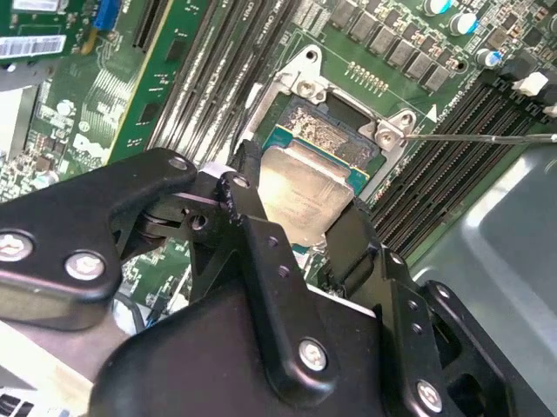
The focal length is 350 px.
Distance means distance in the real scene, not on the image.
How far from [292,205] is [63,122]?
12.7cm

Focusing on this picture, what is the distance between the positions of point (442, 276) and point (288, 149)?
0.119 meters

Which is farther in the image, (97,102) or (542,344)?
(97,102)

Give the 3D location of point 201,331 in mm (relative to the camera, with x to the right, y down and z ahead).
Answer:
(-14, 22, 62)

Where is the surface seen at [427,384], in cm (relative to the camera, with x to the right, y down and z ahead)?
(3.0, 3.6, 6.9)

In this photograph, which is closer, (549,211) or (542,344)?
(542,344)

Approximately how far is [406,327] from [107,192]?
0.077 metres

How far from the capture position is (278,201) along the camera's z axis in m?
0.145

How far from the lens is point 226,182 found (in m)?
0.108

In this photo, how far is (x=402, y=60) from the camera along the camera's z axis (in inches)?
5.93

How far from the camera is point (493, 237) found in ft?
0.568

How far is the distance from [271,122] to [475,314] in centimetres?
13.3

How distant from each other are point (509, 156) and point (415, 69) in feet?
0.239

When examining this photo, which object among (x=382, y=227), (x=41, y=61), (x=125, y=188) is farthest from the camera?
(x=382, y=227)

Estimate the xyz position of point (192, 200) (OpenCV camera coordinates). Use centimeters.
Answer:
(-2.4, -0.2, 10.1)

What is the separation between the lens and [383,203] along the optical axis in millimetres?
187

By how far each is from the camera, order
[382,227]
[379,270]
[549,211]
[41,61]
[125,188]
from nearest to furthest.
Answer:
[125,188] → [379,270] → [41,61] → [549,211] → [382,227]

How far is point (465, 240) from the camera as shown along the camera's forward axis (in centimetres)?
18.7

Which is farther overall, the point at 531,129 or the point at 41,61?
the point at 531,129

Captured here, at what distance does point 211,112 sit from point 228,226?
91mm

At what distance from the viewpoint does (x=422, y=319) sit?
0.292ft

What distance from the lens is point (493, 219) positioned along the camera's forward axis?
17.9cm

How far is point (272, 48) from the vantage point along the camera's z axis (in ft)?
0.512
